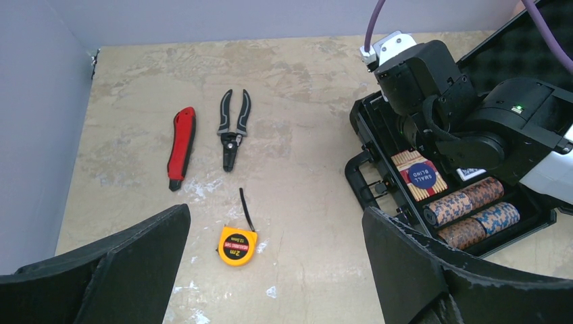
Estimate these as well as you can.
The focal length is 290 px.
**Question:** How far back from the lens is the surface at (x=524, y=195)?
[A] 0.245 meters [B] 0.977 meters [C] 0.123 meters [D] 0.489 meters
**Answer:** [D] 0.489 meters

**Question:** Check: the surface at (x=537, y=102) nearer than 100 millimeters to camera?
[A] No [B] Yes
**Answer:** [A] No

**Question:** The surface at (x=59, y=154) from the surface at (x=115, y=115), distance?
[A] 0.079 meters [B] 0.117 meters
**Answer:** [B] 0.117 meters

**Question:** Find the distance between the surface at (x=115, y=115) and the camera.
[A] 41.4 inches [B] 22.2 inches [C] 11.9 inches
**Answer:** [B] 22.2 inches

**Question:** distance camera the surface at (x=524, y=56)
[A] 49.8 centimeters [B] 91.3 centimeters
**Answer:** [A] 49.8 centimeters

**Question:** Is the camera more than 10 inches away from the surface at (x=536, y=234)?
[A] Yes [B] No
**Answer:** [A] Yes

